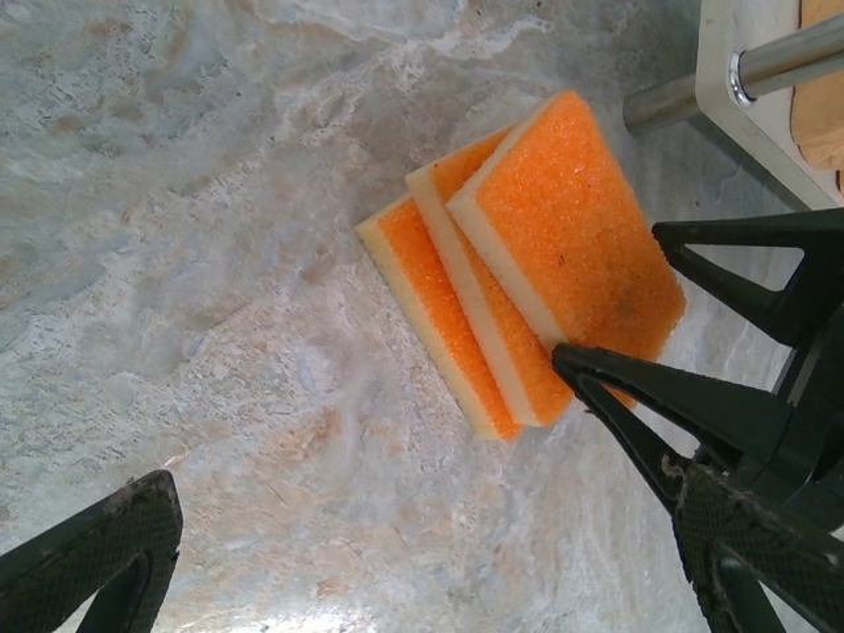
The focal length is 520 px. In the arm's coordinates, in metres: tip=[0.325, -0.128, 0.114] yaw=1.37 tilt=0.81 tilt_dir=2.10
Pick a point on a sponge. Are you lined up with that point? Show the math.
Sponge: pixel (397, 240)
Going straight down, the gripper lands at: (237, 421)
Error right in the picture ≈ 0.054 m
Error up in the picture ≈ 0.066 m
Picture right, in the arm's axes = (cos(yaw), sin(yaw)) = (cos(1.37), sin(1.37)) = (0.199, 0.980)
Picture up, in the arm's axes = (-sin(yaw), cos(yaw)) = (-0.980, 0.199)
Move = error right × picture right + error up × picture up = 0.054 × (0.199, 0.980) + 0.066 × (-0.980, 0.199) = (-0.054, 0.066) m
New position = tip + move = (0.325, -0.128) + (-0.054, 0.066) = (0.271, -0.062) m
Length of the move = √((-0.054)² + 0.066²) = 0.085 m
Lined up (within 0.02 m)? 0.085 ≥ 0.02, so no
